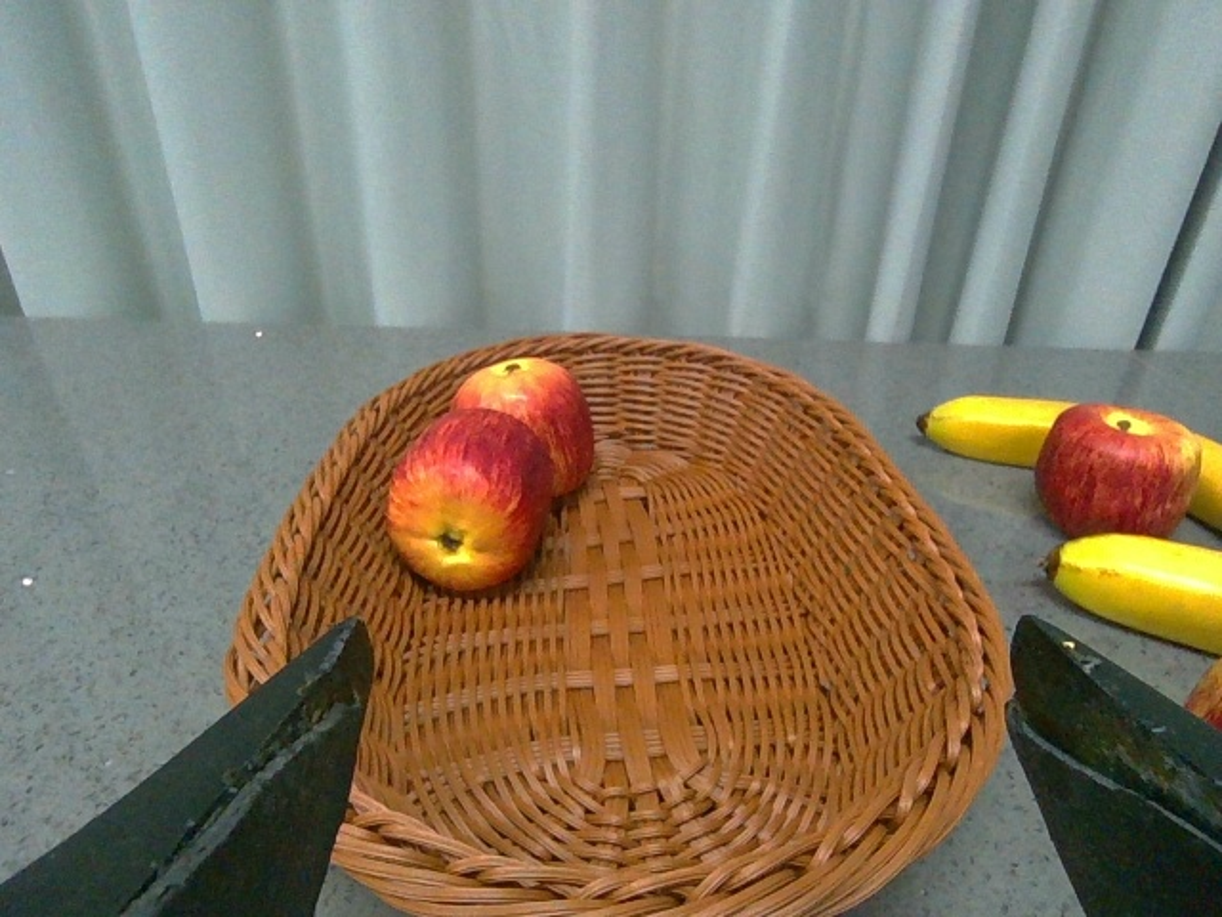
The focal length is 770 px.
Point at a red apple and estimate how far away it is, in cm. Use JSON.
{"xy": [531, 390], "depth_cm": 35.0}
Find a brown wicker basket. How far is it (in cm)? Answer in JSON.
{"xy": [728, 705], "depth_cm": 27.5}
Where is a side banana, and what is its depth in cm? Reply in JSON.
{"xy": [990, 428], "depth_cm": 45.6}
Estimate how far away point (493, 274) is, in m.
0.67
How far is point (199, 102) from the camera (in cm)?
56.9
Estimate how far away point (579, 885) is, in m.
0.16
